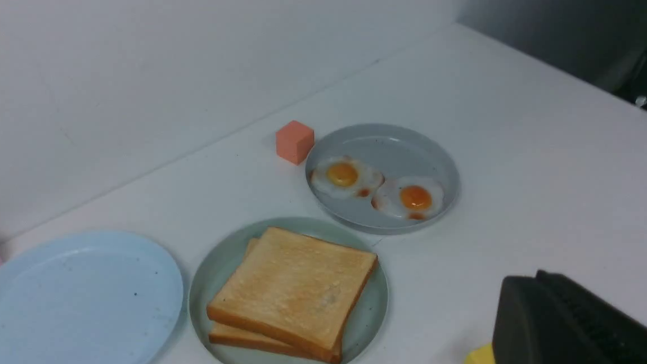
Would you say pixel (18, 294) or pixel (509, 28) is farther from the camera?
pixel (509, 28)
Is pixel (263, 77) or pixel (561, 4) the nearer one?
pixel (263, 77)
